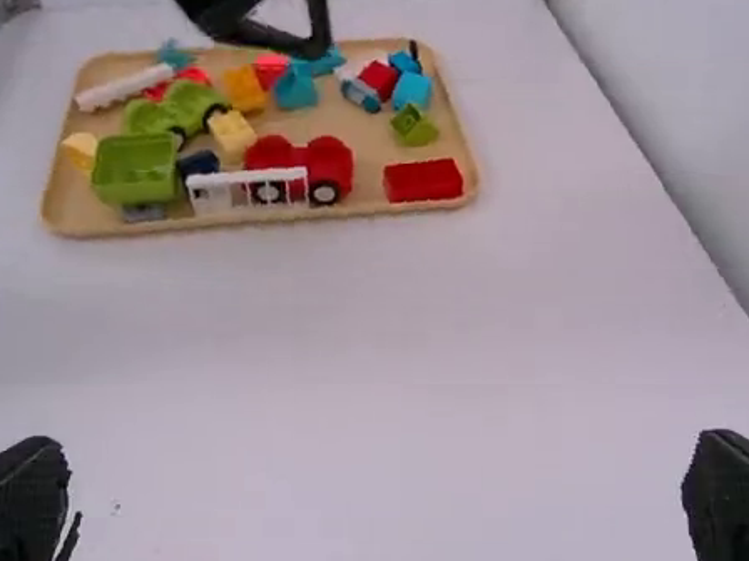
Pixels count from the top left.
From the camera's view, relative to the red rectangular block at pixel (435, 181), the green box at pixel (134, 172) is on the left.
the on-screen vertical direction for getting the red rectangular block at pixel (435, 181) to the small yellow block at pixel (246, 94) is up
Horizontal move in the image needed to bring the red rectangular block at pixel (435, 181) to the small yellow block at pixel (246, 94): left.
